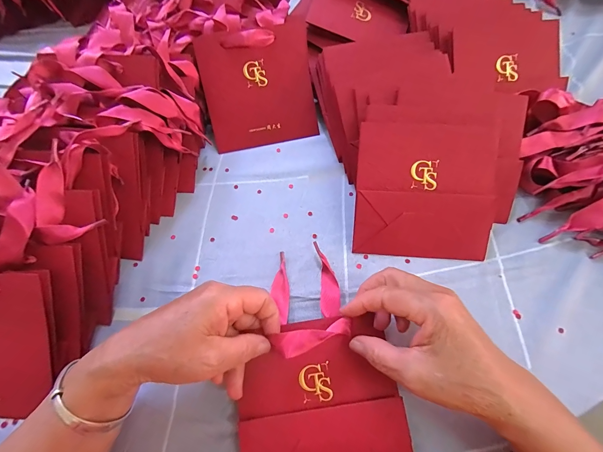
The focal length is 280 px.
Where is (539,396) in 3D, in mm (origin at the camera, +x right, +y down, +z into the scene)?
(158, 113, 189)

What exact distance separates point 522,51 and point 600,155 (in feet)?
0.535

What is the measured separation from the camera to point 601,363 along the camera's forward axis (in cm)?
26.0

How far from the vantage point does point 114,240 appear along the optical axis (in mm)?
305

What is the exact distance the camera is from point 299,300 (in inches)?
11.62

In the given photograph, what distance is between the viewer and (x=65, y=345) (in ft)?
0.871

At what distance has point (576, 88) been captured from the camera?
41.2 centimetres

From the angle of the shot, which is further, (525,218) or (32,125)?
(525,218)

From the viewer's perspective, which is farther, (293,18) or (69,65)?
(293,18)

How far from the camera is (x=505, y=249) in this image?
0.310 meters

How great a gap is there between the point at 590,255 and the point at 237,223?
1.265ft

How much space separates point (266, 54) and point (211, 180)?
176 mm

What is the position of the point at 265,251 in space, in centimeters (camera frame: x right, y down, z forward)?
(-4.1, 2.8, 31.9)

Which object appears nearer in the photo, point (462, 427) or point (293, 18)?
point (462, 427)

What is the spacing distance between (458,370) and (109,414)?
0.804 ft

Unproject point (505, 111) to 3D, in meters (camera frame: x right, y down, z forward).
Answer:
(0.217, -0.122, 0.304)

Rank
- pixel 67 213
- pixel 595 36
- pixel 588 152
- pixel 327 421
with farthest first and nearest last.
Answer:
pixel 595 36, pixel 588 152, pixel 67 213, pixel 327 421

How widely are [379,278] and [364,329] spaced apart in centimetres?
4.9

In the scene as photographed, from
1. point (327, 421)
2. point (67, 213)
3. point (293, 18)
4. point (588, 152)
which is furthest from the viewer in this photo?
point (293, 18)

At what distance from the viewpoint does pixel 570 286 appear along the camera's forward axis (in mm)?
288

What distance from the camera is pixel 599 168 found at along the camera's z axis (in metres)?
0.286

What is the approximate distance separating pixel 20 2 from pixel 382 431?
86.7 cm

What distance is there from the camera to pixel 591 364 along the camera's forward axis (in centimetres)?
26.0
